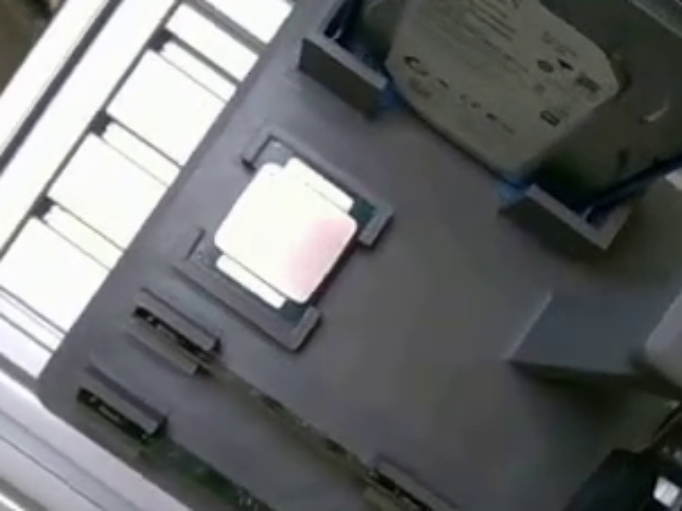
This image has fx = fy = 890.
Any idea how wide the processor chip seen at x=287, y=229 is? (in meters)
Answer:
0.043 m.
For this image, determine the depth of the processor chip seen at x=287, y=229. (in meters)
Answer:
0.325 m.
